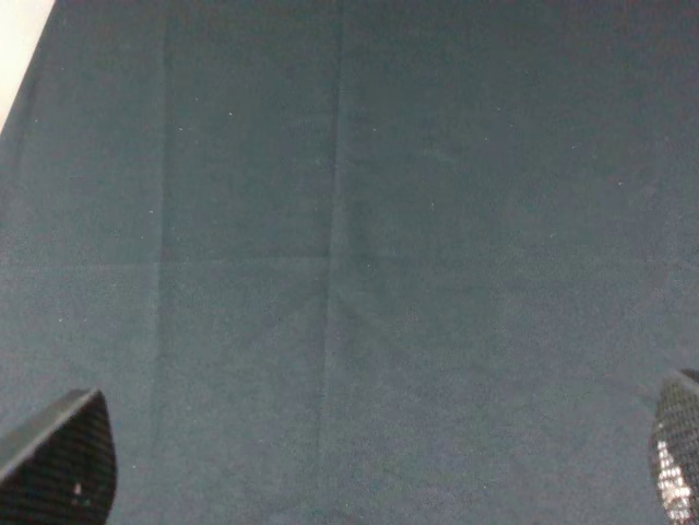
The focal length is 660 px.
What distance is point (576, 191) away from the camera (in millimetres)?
414

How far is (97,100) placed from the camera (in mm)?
456

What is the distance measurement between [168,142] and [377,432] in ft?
0.766

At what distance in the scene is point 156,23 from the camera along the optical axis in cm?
49.1

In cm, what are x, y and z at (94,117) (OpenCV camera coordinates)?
(-17.0, -9.5, 44.9)

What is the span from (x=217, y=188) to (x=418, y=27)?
7.72 inches

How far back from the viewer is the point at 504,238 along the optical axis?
0.398 metres

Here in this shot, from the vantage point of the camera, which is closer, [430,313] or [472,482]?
[472,482]

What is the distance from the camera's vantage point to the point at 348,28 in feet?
1.606

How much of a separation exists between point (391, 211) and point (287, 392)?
12.9 centimetres

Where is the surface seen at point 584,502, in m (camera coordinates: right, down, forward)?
(0.113, 0.117, 0.322)

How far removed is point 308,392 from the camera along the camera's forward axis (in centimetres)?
35.2

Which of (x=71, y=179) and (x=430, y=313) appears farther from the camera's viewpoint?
(x=71, y=179)

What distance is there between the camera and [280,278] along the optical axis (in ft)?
1.271

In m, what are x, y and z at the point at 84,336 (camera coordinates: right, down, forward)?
(-0.146, 0.043, 0.370)

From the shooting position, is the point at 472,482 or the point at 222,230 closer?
the point at 472,482

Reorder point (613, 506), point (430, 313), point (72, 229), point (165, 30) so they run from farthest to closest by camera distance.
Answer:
point (165, 30), point (72, 229), point (430, 313), point (613, 506)

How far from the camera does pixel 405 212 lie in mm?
410

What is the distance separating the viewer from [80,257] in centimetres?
39.6

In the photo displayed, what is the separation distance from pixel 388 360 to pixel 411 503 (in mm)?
74

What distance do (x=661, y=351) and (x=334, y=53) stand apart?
290 millimetres

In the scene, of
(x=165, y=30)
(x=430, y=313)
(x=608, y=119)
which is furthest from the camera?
(x=165, y=30)

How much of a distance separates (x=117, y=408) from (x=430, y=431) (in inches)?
6.42
